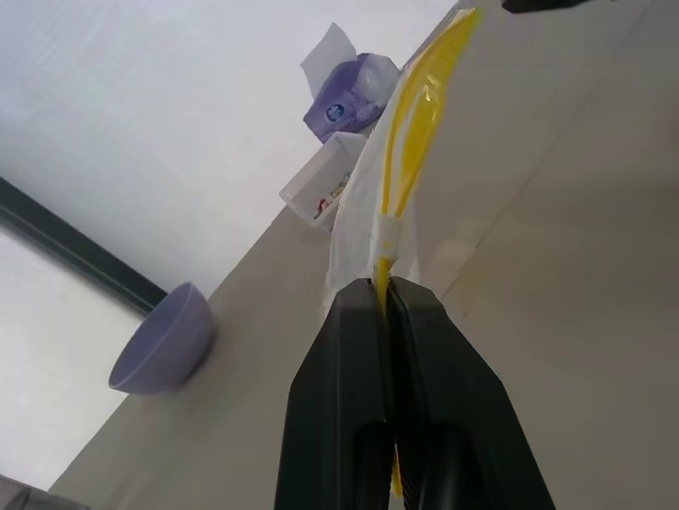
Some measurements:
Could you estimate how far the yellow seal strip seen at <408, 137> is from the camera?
Close to 9.5cm.
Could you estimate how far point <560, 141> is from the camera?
Close to 25.4cm.
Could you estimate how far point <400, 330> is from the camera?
Close to 7.5cm.
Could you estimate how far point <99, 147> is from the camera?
Close to 71.3cm.
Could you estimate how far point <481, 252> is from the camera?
Close to 24.2cm.
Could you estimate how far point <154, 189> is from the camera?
Close to 75.2cm.
